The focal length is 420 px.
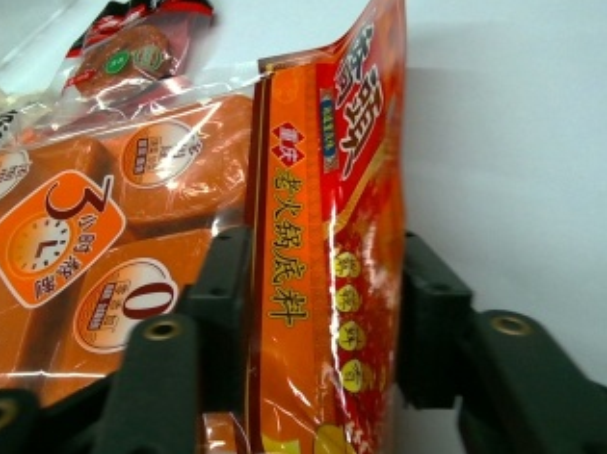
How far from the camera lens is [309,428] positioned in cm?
10.7

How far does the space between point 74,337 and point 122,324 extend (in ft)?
0.060

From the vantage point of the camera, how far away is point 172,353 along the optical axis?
6.1 cm

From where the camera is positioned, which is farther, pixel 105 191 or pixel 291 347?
pixel 105 191

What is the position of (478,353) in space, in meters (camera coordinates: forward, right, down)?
(0.065, 0.027, 0.019)

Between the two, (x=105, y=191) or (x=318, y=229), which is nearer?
(x=318, y=229)

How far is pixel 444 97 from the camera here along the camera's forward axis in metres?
0.176

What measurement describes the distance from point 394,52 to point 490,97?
0.241 feet

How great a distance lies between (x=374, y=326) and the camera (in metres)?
0.102

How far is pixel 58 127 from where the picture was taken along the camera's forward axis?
222 mm

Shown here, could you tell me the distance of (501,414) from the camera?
5.6 centimetres

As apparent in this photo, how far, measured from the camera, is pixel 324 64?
19.0cm

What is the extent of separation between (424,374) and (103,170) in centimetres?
15.3

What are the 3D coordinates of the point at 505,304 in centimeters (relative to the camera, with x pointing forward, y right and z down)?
(12.4, 5.8, 2.3)

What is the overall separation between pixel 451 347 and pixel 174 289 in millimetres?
89

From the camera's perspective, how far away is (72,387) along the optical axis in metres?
0.117

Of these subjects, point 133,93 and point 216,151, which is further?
point 133,93

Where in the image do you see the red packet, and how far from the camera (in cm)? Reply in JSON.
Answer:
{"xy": [332, 237], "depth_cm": 13.9}
